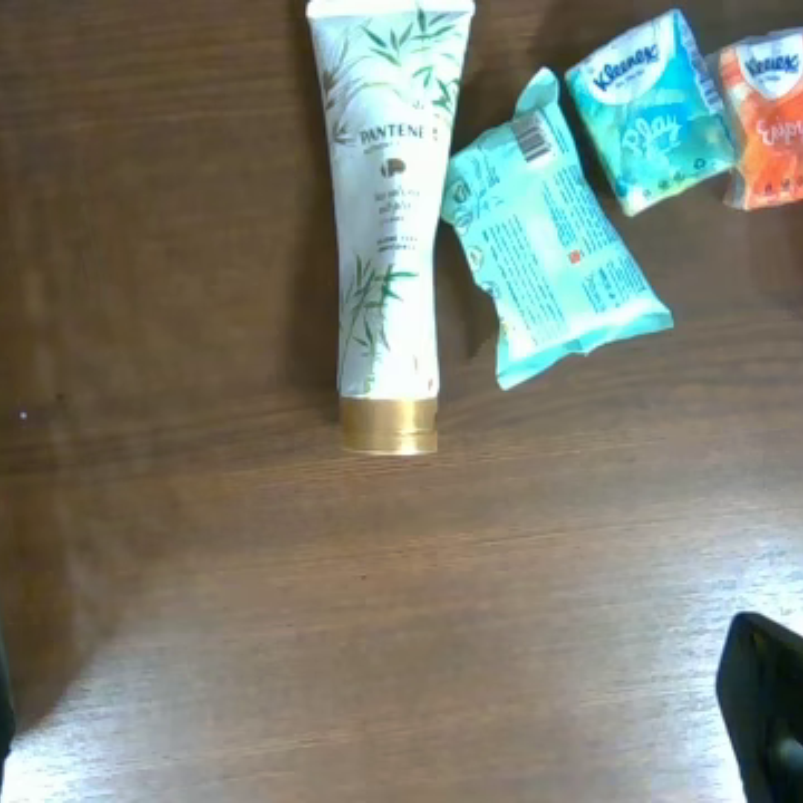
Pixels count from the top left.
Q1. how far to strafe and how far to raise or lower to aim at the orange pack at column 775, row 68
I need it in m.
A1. right 0.186, up 0.065

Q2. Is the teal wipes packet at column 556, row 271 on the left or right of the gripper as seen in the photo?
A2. right

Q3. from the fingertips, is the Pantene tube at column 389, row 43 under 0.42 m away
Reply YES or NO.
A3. YES

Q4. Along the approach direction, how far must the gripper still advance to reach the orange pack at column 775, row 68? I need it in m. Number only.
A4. 0.291

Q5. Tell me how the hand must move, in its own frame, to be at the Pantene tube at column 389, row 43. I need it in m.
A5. right 0.010, up 0.074, forward 0.296

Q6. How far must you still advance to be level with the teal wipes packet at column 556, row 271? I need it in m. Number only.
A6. 0.250

